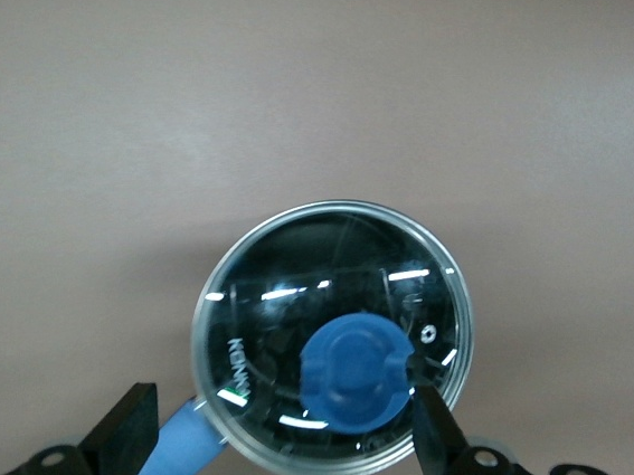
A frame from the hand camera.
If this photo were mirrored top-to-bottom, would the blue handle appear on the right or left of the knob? left
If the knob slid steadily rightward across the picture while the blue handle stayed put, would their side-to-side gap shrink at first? no
